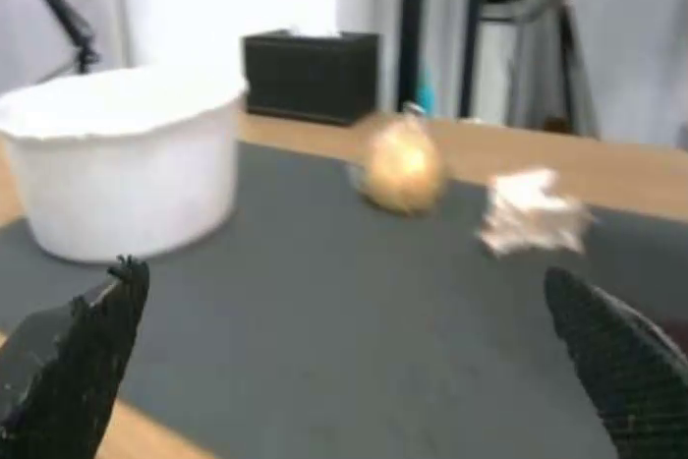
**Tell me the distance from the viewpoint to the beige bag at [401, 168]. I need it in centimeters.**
About 45.7 cm

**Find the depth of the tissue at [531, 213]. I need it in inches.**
About 16.3 in

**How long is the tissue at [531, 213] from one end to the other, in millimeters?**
About 91 mm

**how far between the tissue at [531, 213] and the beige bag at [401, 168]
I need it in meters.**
About 0.119 m

